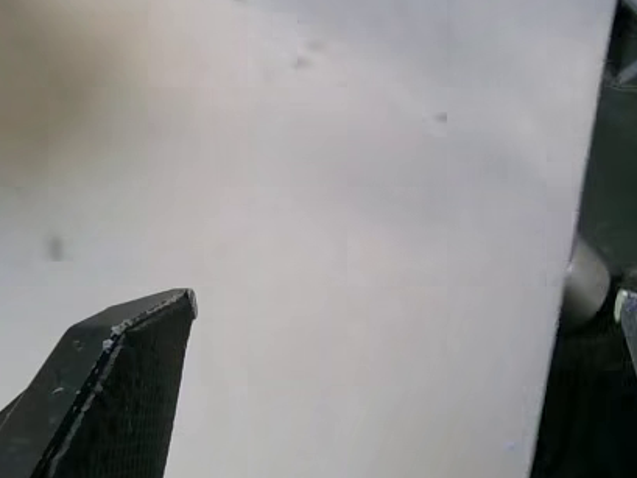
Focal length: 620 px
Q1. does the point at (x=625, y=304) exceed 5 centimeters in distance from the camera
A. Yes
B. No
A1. A

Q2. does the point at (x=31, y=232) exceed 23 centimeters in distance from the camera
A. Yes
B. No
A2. B

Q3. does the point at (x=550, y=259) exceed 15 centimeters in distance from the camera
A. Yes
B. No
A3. A

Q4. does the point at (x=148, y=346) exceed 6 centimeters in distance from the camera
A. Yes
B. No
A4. A

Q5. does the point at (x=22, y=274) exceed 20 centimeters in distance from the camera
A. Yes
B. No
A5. B

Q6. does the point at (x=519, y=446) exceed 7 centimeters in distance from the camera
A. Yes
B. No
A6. A

